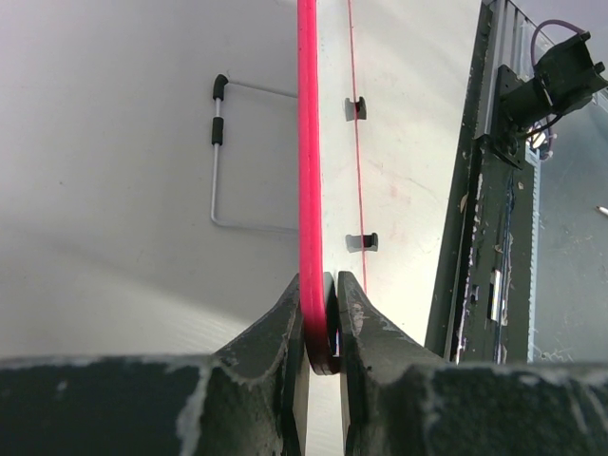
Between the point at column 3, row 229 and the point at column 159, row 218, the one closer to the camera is the point at column 3, row 229.
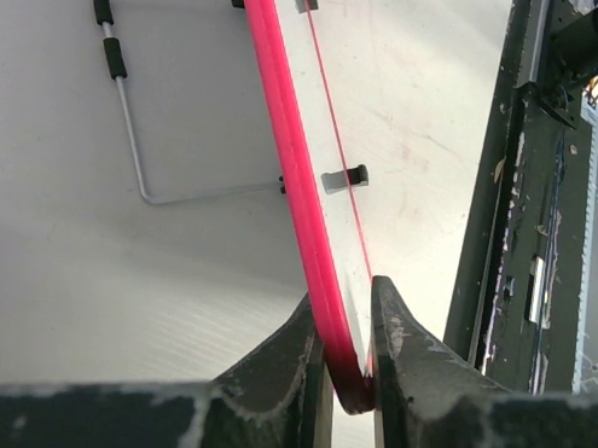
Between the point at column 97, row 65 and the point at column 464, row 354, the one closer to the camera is the point at column 97, row 65.
